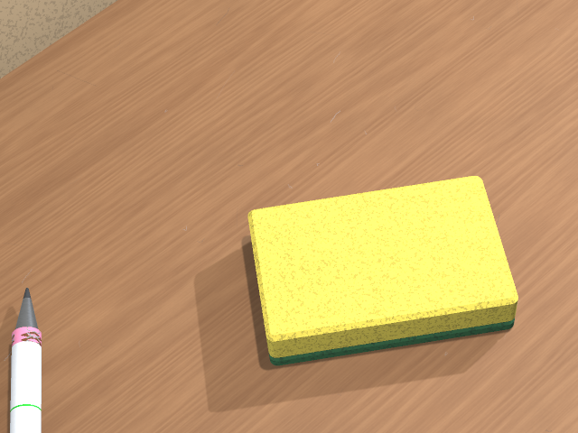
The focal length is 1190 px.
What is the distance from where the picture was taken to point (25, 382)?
51.1 cm

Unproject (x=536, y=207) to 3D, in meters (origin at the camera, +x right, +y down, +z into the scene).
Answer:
(0.117, -0.004, 0.564)

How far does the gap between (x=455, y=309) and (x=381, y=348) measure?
0.127 feet

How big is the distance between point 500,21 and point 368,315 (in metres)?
0.213

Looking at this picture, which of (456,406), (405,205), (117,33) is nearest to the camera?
(456,406)

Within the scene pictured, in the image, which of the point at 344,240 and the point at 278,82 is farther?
the point at 278,82

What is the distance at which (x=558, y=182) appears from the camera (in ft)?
1.876

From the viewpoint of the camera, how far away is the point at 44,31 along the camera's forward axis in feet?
2.101

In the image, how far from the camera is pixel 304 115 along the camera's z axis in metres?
0.608

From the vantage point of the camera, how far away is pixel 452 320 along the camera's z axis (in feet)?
1.679

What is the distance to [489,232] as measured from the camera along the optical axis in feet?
1.733

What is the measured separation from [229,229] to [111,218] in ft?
0.192

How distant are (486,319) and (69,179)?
0.219 meters

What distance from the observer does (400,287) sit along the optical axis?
20.24 inches

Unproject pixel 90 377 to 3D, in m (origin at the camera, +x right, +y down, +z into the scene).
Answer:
(-0.087, 0.071, 0.525)

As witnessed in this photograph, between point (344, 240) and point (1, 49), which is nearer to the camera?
point (344, 240)

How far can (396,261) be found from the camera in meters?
0.522

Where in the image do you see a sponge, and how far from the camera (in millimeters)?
(380, 271), 520 millimeters
